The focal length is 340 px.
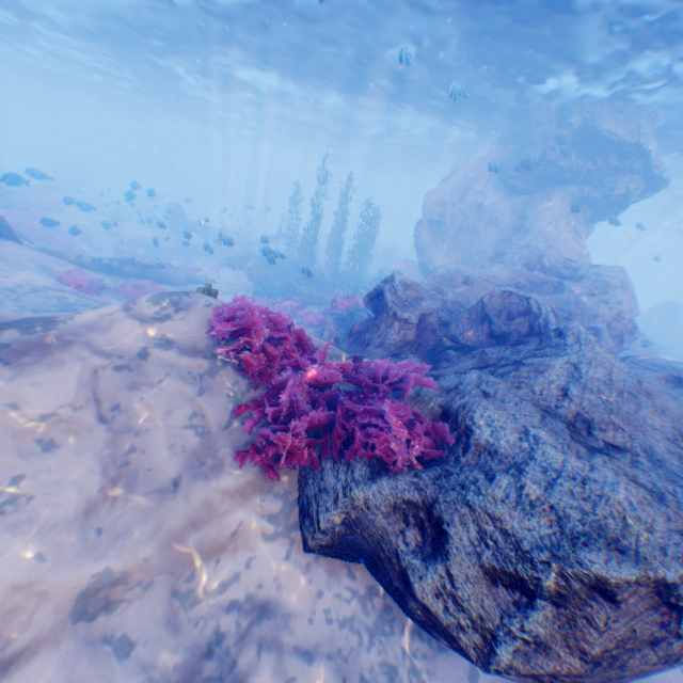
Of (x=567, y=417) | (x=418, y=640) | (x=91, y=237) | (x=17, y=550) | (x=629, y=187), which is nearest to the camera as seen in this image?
(x=17, y=550)

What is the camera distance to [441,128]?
25641 mm

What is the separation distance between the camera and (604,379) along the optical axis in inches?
214

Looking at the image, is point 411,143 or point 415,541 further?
point 411,143

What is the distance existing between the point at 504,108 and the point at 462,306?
54.2ft

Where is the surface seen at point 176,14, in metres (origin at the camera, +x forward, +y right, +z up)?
(16.84, -8.13, 16.13)

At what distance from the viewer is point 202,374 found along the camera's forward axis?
4.84 meters

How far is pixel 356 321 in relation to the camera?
41.7 feet

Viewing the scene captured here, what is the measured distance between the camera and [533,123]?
18266mm

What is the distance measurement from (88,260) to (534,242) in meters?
21.2

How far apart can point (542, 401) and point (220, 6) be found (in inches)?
818

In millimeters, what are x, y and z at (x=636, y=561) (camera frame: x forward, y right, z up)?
(3008, 2599, -1941)

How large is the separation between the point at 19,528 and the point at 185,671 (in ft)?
6.63

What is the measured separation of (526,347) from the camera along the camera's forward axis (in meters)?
6.60

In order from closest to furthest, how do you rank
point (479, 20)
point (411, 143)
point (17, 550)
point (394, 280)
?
point (17, 550) < point (394, 280) < point (479, 20) < point (411, 143)

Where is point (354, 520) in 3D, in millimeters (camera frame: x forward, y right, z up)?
(4098, 160, -2145)

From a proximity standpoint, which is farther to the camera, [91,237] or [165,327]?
[91,237]

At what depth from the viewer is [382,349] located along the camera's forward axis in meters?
7.58

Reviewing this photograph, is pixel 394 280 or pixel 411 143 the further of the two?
pixel 411 143

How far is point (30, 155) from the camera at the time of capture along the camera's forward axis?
5416cm

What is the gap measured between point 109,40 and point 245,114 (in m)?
13.5

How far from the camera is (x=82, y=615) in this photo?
3.06 metres

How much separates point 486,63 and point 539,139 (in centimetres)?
500
